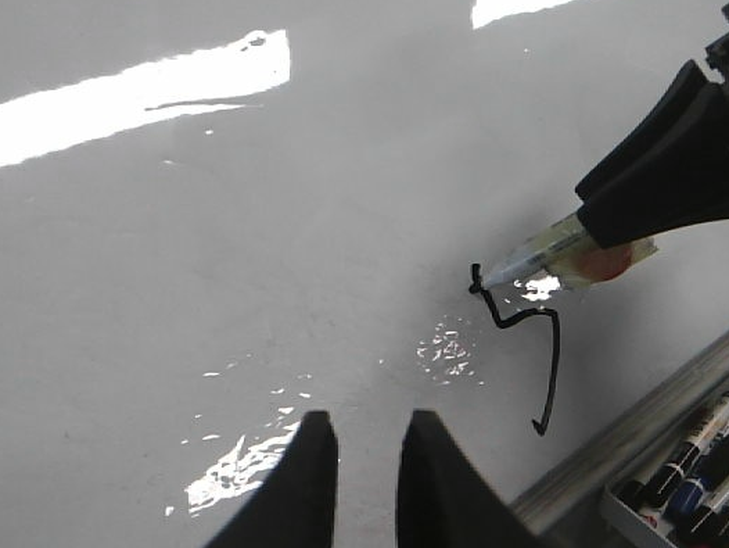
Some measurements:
camera to point (451, 390) distance pls
Measure in cm. Number only.
=> 29.7
Need the farther of point (484, 532) and point (622, 384) from the camera.
=> point (622, 384)
Point (51, 239) nearer to the lens than point (645, 441)? (Y/N)
=> Y
